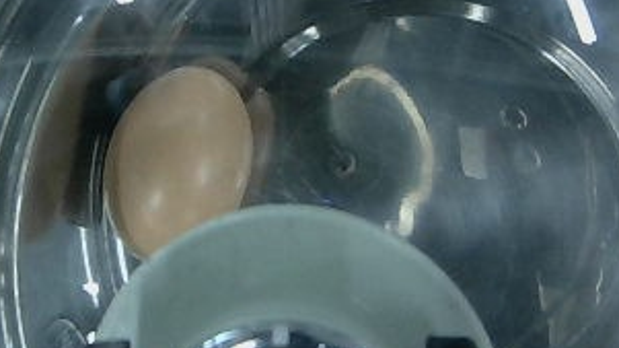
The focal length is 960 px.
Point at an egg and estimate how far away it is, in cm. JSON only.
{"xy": [181, 141], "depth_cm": 27.2}
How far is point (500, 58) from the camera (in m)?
0.26
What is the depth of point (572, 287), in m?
0.27
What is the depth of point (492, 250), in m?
0.28
